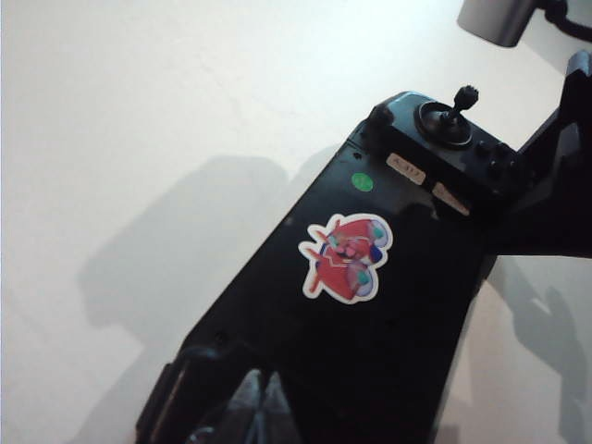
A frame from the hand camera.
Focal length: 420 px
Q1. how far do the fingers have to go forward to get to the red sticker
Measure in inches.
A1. Approximately 3 in.

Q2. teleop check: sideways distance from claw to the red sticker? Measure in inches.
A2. 1 in right or so.

